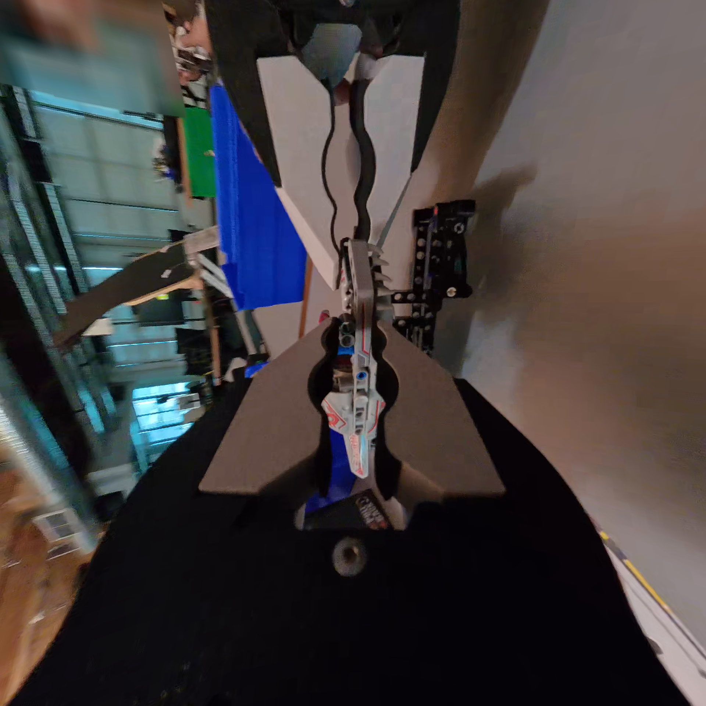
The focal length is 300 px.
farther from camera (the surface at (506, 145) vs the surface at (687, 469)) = the surface at (506, 145)
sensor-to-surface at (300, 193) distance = 13.3cm
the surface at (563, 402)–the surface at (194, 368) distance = 473.7cm
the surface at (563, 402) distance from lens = 16.0cm
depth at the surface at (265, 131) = 11.6cm
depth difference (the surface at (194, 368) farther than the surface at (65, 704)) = 421.1cm
